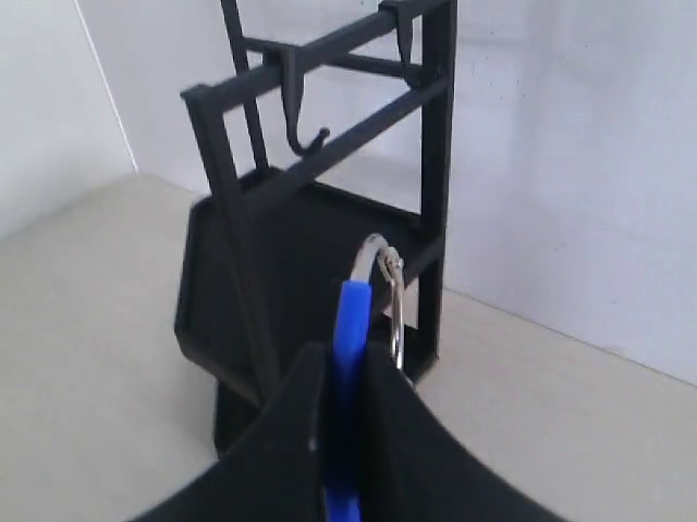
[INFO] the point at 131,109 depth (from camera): 903 millimeters
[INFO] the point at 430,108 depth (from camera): 397 millimeters
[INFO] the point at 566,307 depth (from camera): 586 millimeters
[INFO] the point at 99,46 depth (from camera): 854 millimeters
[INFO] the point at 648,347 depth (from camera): 552 millimeters
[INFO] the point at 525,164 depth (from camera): 521 millimeters
